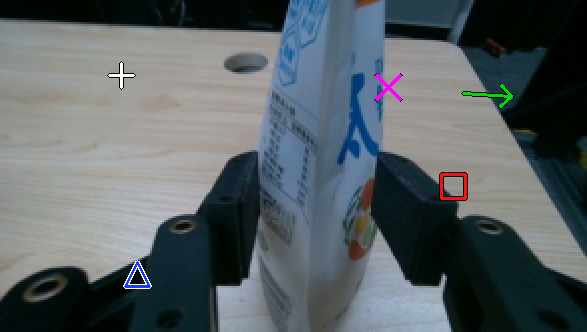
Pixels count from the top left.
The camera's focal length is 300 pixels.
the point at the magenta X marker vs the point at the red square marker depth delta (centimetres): 8.9
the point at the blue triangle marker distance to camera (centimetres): 6.8
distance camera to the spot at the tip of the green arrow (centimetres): 136.4
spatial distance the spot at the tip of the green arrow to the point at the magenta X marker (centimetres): 142.2
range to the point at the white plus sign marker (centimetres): 31.9
